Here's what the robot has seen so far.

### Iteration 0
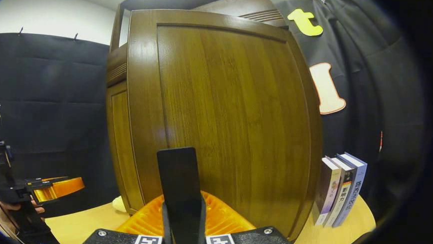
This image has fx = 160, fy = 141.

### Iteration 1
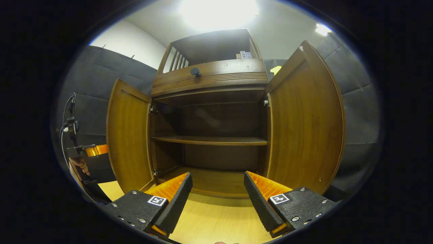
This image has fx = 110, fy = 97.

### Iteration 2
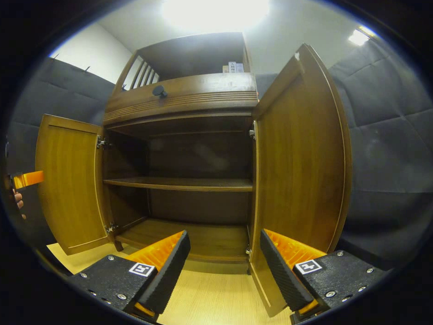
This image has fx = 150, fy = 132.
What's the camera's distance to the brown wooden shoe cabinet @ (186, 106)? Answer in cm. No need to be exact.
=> 40 cm
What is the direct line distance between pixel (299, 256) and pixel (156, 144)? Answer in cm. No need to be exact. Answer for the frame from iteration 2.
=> 82 cm
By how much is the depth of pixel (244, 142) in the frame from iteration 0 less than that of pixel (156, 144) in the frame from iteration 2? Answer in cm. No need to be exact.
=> 67 cm
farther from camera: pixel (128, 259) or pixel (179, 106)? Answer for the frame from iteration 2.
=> Pixel (179, 106)
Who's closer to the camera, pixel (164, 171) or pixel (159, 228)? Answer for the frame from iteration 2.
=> Pixel (159, 228)
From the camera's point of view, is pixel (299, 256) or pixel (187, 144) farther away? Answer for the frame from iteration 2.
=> Pixel (187, 144)
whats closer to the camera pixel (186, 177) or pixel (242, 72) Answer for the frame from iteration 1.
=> Pixel (186, 177)
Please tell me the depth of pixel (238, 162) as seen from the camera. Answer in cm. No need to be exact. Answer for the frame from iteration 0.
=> 10 cm
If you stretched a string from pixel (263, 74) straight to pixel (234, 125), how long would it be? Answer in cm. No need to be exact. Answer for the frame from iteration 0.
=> 5 cm
